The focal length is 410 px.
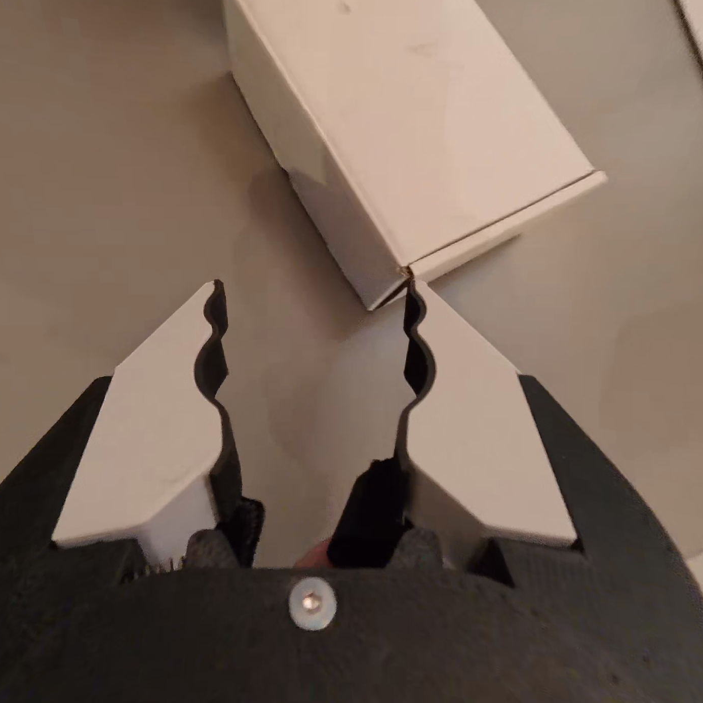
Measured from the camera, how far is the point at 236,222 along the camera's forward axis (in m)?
0.195

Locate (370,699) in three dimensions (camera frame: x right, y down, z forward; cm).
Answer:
(0.1, 3.5, 4.5)

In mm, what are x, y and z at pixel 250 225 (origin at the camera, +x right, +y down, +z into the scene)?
(-52, -65, 197)

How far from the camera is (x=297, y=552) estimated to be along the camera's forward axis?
0.589 ft

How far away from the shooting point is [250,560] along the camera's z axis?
0.174m

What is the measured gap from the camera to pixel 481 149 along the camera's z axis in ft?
0.554

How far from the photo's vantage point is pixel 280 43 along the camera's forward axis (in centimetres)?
15.6

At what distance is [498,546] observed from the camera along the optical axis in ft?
0.214

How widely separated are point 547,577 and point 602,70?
1.086 ft

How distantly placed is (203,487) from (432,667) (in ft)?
0.133

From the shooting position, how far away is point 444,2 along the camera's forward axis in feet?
0.582

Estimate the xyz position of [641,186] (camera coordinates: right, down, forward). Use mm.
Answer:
(176, -104, 260)

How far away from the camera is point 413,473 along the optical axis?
74mm

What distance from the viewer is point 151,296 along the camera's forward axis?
180mm

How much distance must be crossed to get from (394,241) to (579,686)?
5.14 inches

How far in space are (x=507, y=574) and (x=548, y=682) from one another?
0.046 ft

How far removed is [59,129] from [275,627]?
0.235 meters
